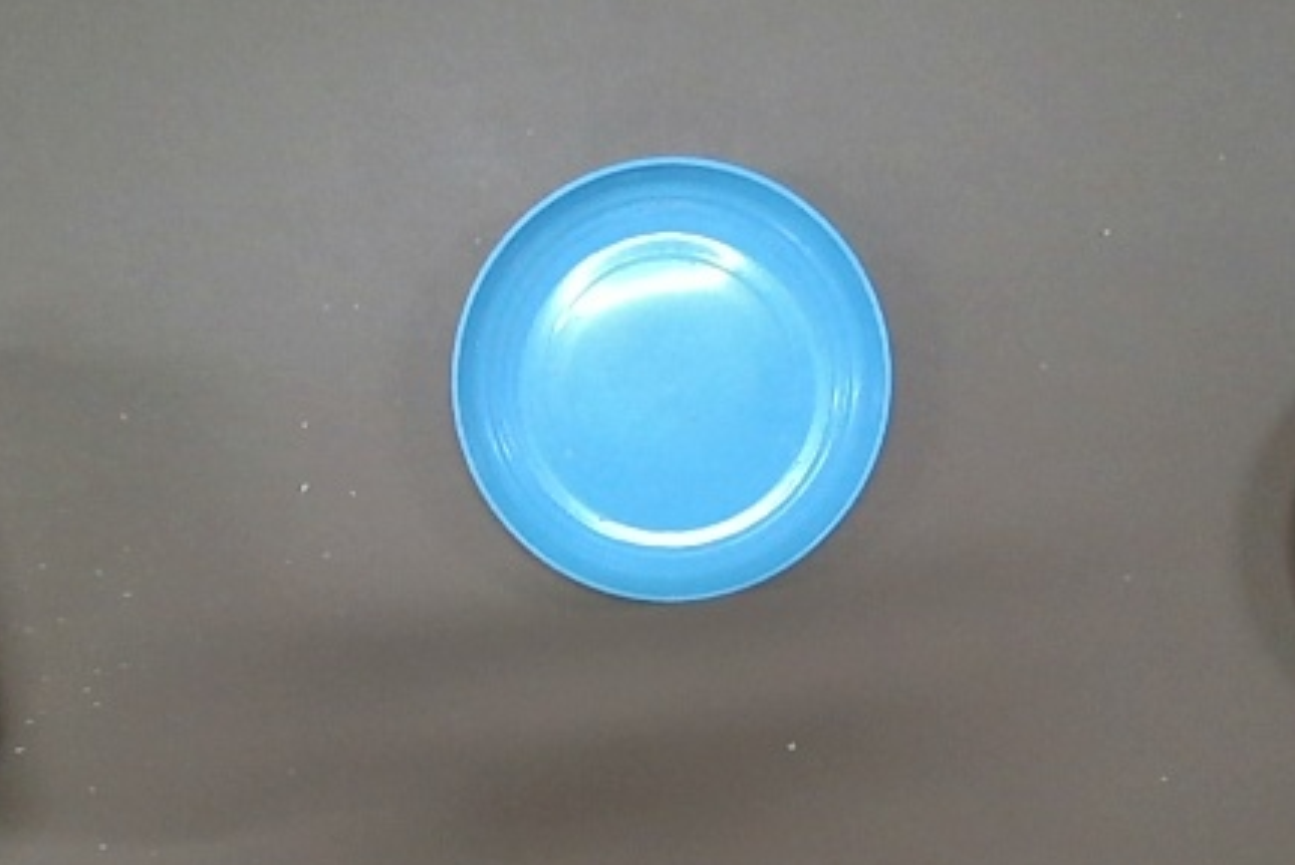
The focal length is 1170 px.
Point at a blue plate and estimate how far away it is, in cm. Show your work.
Location: (670, 360)
Edges: (671, 161), (671, 598)
Apparent size = 598 - 161 = 437 px
True size ≈ 19.6 cm
Distance from the camera = focal length * true size / apparent size = 1170 * 19.6 / 437 = 52.5 cm
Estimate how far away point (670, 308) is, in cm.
53.3
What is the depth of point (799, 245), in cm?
52.2
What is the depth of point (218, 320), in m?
0.54
